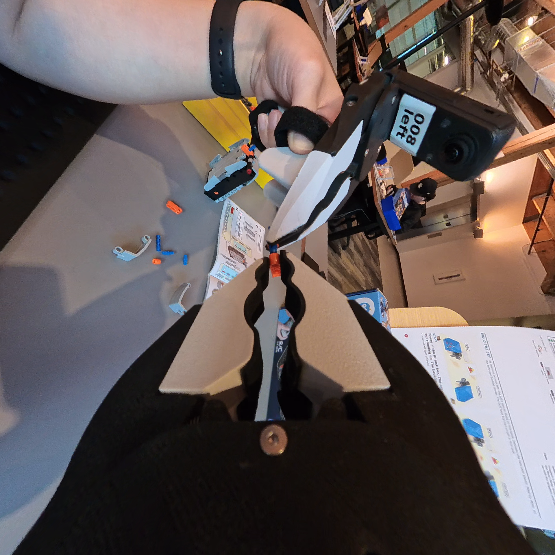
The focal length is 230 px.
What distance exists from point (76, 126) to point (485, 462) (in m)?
0.732

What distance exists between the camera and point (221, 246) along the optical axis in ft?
1.378

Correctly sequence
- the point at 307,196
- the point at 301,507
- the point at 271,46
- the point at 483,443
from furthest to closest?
the point at 483,443 → the point at 271,46 → the point at 307,196 → the point at 301,507

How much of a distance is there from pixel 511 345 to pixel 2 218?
2.353ft

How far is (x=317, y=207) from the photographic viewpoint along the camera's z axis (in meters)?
0.172

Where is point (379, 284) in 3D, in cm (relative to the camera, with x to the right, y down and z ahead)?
(205.9, 13.1, 470.4)

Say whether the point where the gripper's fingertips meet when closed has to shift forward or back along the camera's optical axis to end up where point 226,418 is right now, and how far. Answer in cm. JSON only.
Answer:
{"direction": "back", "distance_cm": 9.6}

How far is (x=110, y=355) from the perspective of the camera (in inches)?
10.33

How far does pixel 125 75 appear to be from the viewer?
0.218 m

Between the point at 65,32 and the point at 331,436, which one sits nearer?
the point at 331,436

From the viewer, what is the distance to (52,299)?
23.4 cm

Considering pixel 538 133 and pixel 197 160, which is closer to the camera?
pixel 197 160

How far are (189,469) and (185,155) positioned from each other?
0.469 m

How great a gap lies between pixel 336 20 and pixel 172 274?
2.170m

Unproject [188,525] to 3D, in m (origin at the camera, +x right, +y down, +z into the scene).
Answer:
(-0.015, 0.042, 0.039)

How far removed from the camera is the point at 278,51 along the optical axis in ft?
0.569

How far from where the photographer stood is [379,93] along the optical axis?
0.521 feet

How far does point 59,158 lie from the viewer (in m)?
0.250

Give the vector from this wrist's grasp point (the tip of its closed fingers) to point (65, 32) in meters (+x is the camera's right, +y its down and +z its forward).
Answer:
(-0.180, -0.197, 0.046)

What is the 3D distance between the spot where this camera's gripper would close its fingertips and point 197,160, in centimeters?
37.6

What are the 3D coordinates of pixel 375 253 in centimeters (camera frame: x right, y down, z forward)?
(209.0, -50.3, 497.3)

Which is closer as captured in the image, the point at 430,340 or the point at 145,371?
the point at 145,371

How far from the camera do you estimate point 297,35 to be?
0.552 ft

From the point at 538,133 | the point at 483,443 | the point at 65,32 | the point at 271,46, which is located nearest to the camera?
the point at 271,46

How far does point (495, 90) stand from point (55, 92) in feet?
25.261

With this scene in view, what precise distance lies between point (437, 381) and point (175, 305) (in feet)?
1.534

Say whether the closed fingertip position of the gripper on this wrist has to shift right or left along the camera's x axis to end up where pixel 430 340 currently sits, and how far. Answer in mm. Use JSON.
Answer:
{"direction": "right", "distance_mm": 297}
